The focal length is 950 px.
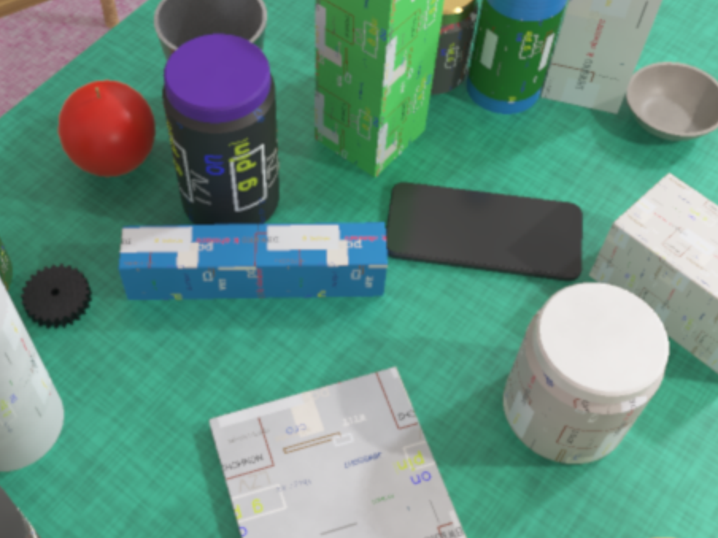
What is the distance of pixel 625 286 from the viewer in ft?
2.383

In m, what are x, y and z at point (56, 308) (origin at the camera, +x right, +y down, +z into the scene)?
(-0.227, 0.030, 0.698)

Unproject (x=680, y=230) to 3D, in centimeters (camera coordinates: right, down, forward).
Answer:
(22.7, -2.7, 69.2)

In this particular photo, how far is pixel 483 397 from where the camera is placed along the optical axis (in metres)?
0.689

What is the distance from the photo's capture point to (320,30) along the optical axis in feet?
2.335

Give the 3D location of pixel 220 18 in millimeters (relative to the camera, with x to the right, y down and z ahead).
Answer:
(-116, -210, 792)

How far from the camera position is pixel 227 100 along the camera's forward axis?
63.9 centimetres

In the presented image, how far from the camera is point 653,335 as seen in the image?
600mm

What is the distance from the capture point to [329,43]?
28.13 inches

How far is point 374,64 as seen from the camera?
2.286 feet

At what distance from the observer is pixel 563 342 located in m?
0.595

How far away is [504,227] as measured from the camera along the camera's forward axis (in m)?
0.763
